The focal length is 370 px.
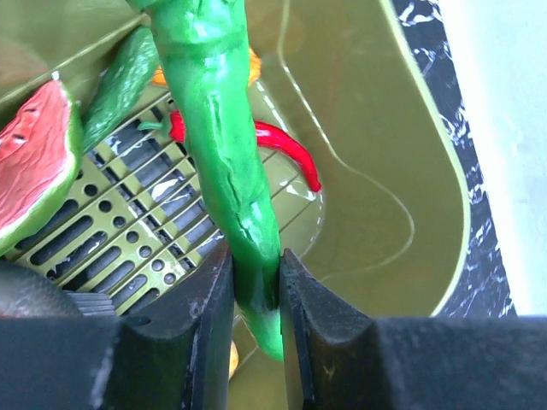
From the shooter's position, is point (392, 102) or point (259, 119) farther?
point (259, 119)

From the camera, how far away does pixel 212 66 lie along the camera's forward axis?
3.32 inches

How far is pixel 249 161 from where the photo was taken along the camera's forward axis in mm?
102

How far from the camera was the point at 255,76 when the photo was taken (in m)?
0.307

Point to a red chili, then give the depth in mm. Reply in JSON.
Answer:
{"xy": [291, 145], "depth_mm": 325}

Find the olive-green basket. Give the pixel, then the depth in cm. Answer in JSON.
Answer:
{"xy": [410, 196], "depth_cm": 28.8}

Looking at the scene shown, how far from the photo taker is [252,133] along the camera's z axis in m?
0.101

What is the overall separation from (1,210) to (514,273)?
695 mm

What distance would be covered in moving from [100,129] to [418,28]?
0.407 meters

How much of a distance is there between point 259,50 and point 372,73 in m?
0.104

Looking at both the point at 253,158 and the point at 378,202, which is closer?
the point at 253,158

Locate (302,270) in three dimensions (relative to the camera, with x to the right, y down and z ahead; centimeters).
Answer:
(0.9, 2.0, 11.4)

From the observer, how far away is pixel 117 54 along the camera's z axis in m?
0.251

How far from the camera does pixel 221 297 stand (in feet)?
0.300

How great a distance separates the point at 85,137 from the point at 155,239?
3.84 inches

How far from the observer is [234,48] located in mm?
86

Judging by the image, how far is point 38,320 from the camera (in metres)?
0.033

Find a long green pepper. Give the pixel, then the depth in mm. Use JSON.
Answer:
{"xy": [218, 128], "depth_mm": 92}

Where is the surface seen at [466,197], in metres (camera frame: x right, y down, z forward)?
(0.132, -0.005, 0.256)

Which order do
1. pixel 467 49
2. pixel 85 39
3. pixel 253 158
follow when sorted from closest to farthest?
pixel 253 158
pixel 85 39
pixel 467 49
